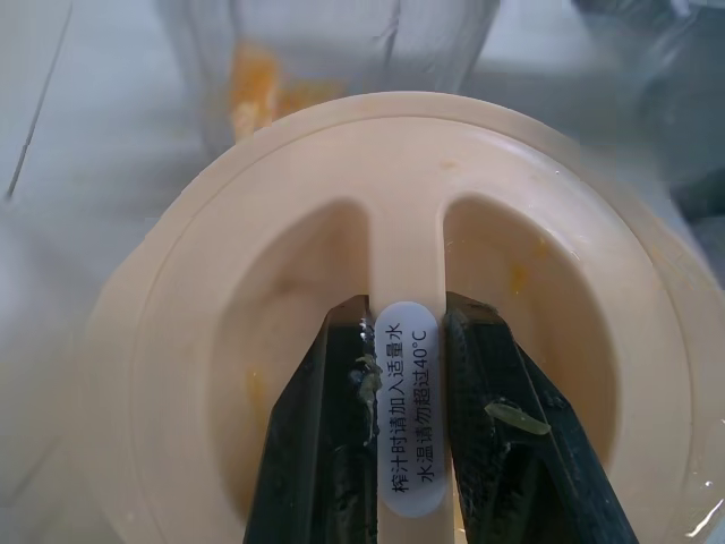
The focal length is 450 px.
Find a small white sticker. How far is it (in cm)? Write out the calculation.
Location: (411, 469)
Edges: (403, 303), (413, 517)
Span in pixels = sqrt((413 - 403)**2 + (517 - 303)**2) = 214 px
Physical span ~ 3.7 cm
Depth = focal length * physical span / span in pixels = 450 * 3.7 / 214 = 7.8 cm
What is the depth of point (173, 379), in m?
0.098
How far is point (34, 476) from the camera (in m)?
0.145
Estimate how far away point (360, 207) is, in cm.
10.2
